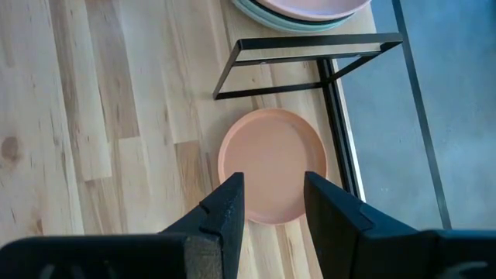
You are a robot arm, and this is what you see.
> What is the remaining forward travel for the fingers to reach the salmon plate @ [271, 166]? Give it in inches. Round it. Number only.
11
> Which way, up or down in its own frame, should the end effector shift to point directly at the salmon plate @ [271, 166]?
down
